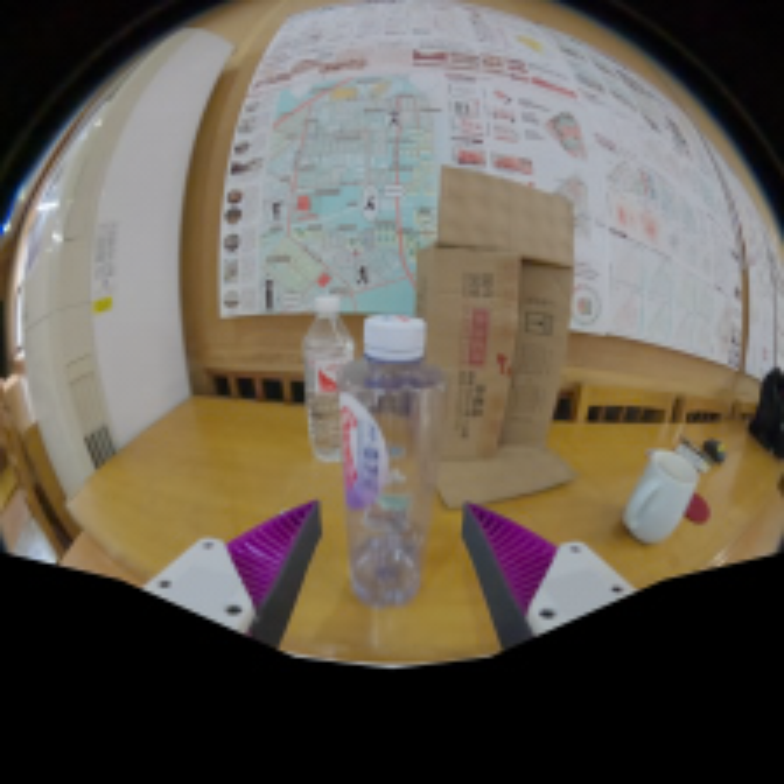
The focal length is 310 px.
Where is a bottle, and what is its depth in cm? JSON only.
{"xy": [390, 400], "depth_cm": 14.9}
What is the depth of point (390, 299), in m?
0.57
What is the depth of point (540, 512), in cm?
33.1
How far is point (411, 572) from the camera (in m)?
0.20
